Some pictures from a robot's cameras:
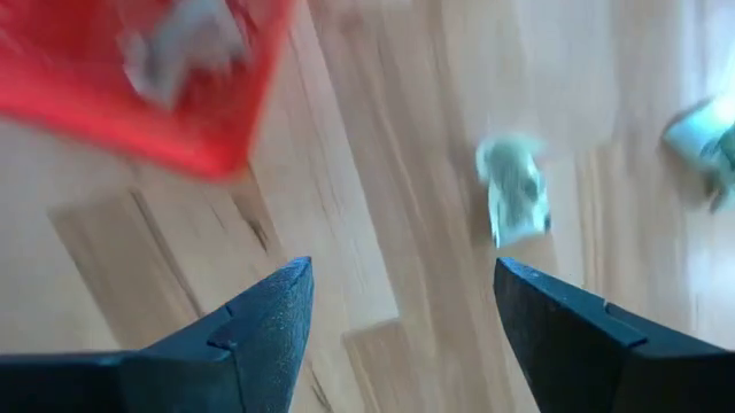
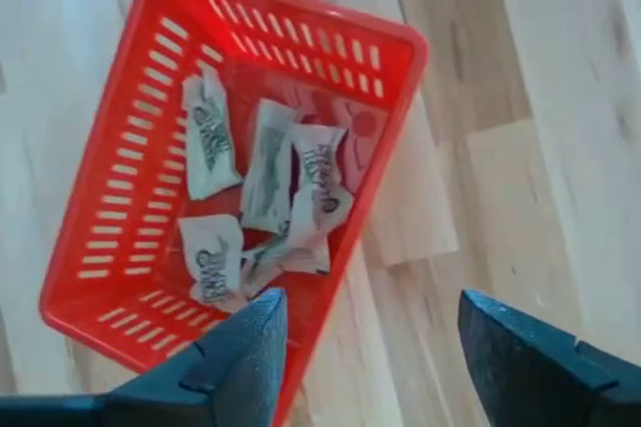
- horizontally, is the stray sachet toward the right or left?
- left
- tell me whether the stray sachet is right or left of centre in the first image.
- right
